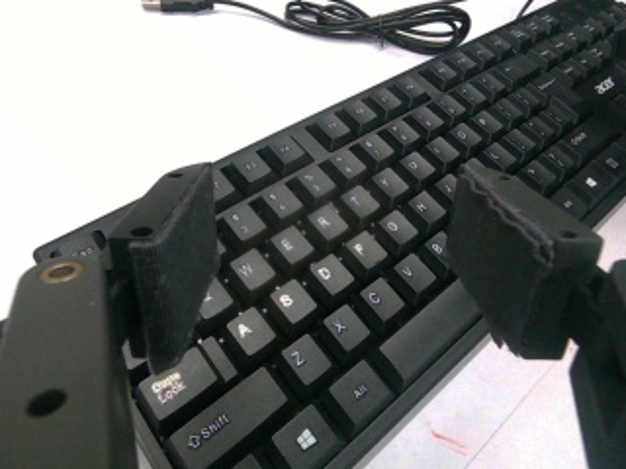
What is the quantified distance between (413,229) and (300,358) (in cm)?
7.4

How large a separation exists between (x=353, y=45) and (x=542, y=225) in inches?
9.49

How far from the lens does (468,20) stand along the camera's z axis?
0.275 m

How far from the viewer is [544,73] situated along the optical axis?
0.264 m

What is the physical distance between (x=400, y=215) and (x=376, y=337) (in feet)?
0.180

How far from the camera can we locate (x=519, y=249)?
0.269 feet

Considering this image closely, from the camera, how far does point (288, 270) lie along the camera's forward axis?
0.536 ft

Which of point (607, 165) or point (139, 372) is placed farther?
point (607, 165)

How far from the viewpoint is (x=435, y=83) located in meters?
0.246

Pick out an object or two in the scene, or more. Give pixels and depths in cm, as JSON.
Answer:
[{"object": "keyboard", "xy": [360, 196], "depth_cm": 18.6}]

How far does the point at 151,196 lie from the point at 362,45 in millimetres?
241

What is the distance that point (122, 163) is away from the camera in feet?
0.663

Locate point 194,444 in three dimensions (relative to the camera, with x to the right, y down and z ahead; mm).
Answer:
(-36, 63, 126)

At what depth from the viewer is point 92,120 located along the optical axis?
215 mm

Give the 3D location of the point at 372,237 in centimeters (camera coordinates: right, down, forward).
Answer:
(2.5, 0.1, 18.3)

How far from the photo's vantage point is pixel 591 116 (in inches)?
9.93

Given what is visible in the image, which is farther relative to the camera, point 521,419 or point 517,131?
point 517,131

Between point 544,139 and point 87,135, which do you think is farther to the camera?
point 544,139
